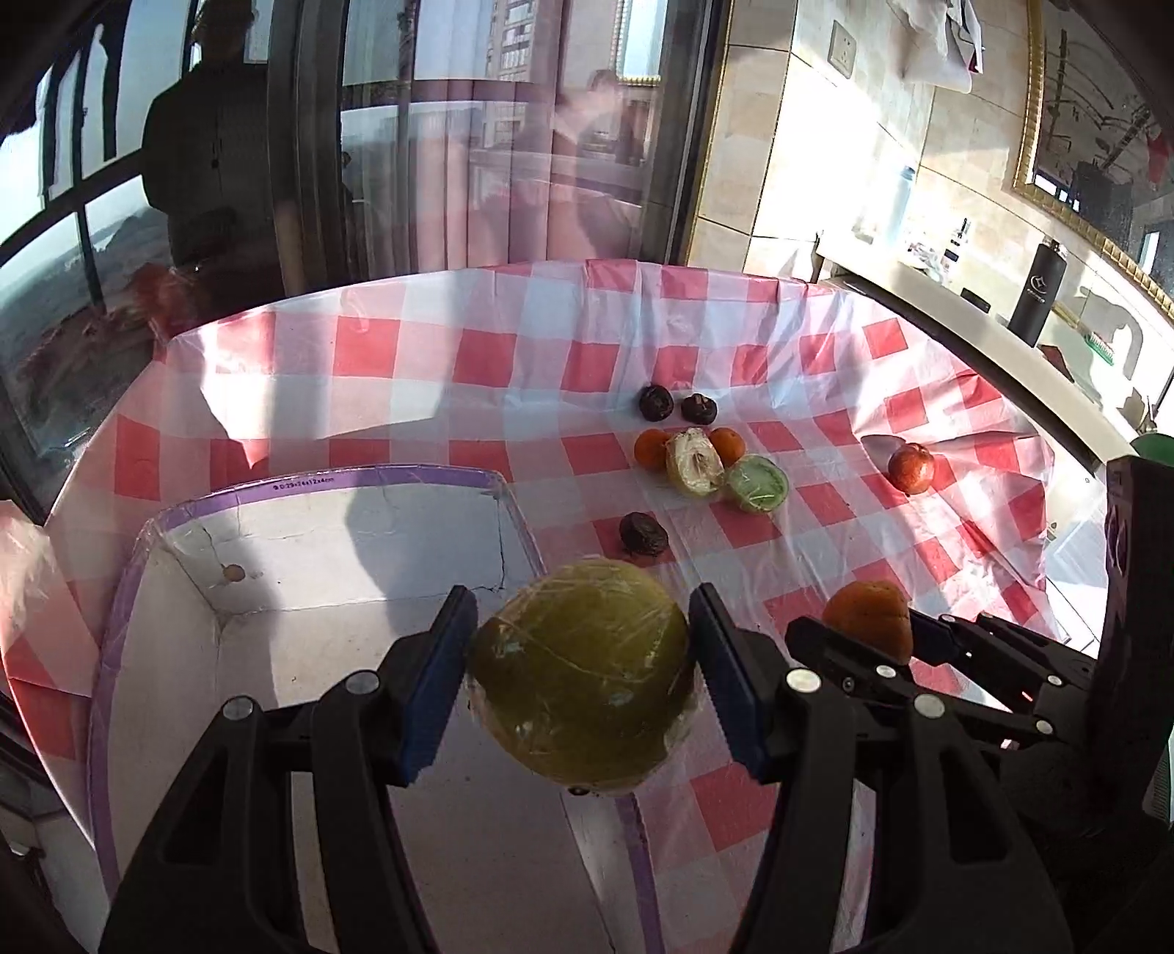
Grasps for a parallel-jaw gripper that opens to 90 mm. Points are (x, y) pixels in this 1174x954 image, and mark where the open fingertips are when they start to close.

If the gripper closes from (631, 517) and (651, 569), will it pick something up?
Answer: Yes

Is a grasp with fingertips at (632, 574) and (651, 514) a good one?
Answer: Yes

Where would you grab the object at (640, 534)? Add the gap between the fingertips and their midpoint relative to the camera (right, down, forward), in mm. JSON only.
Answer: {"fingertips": [[615, 507], [646, 584]], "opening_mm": 78, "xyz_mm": [35, 47, 352]}

